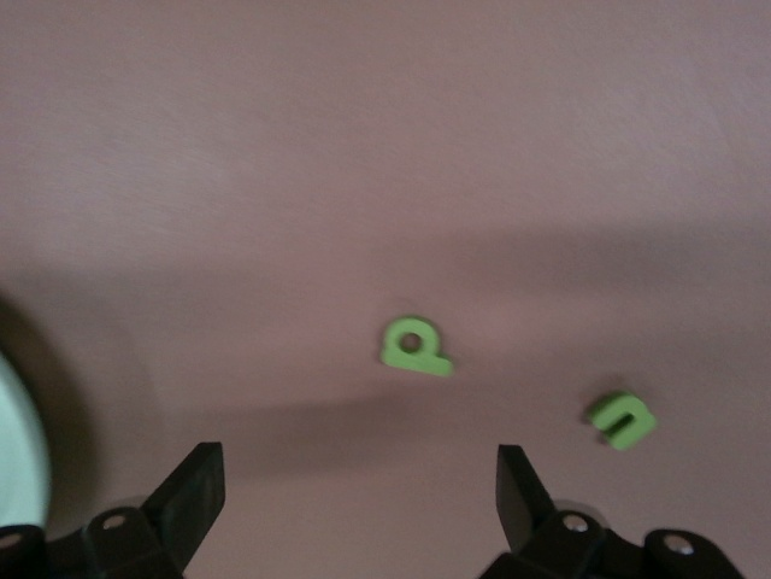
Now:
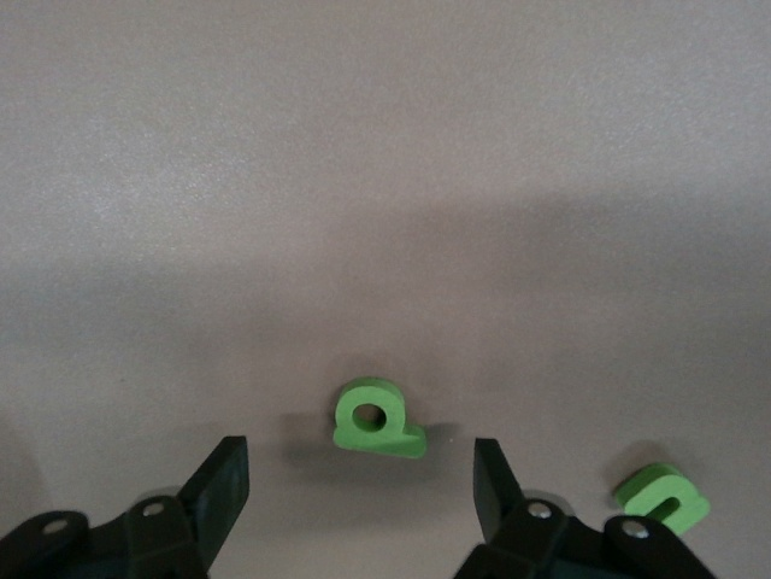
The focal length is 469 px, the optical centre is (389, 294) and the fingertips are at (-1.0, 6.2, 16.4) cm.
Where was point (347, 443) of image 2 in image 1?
[391, 361]
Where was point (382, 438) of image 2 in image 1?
[419, 360]
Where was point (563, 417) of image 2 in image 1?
[552, 352]
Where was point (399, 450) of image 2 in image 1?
[431, 369]
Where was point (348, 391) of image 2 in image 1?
[396, 322]
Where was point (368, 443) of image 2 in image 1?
[407, 362]
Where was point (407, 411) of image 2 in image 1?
[441, 342]
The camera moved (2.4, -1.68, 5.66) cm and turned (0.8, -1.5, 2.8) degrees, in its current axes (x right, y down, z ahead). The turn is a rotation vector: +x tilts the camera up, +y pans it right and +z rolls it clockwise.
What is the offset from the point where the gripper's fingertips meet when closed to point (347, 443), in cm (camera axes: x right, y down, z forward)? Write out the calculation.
Match in image 1: (391, 361)
Lens distortion: small
With the camera's turn undone = (391, 361) rotated by (-0.8, 1.5, -2.8) degrees = (407, 367)
Shift in y = 367 - 443 = -76 px
Pixels from centre = 367 - 294 = 73 px
Depth = (focal length * move down - pixels from centre * move ahead) / shift = (469 * (-1.68) - 73 * 5.66) / (-76) = (-787.92 - 413.18) / (-76) = -1201.1 / (-76) = 15.8 cm
Right of the camera = (x - centre x) * depth / focal length = (347 - 389) * 15.8 / 469 = -1.4 cm
Down from the camera = (y - centre y) * depth / focal length = (443 - 294) * 15.8 / 469 = 5.0 cm
From the fingertips = (right, down, depth) - fingertips = (-1.4, 5.0, 15.8) - (-1.0, 6.2, 16.4) = (-0.4, -1.2, -0.6) cm
Would closing now pinch that exact spot? maybe
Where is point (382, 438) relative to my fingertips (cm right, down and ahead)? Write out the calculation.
Match in image 1: (419, 360)
Lens distortion: small
With the camera's turn undone = (419, 360) rotated by (-0.8, 1.5, -2.8) degrees = (435, 365)
Shift in y = 365 - 438 = -73 px
Pixels from centre = 365 - 294 = 71 px
Depth = (focal length * move down - pixels from centre * move ahead) / shift = (469 * (-1.68) - 71 * 5.66) / (-73) = (-787.92 - 401.86) / (-73) = -1189.78 / (-73) = 16.3 cm
Right of the camera = (x - centre x) * depth / focal length = (382 - 389) * 16.3 / 469 = -0.2 cm
Down from the camera = (y - centre y) * depth / focal length = (438 - 294) * 16.3 / 469 = 5.0 cm
From the fingertips = (right, down, depth) - fingertips = (-0.2, 5.0, 16.3) - (-1.0, 6.2, 16.4) = (0.8, -1.2, -0.1) cm
Would closing now pinch that exact spot? maybe
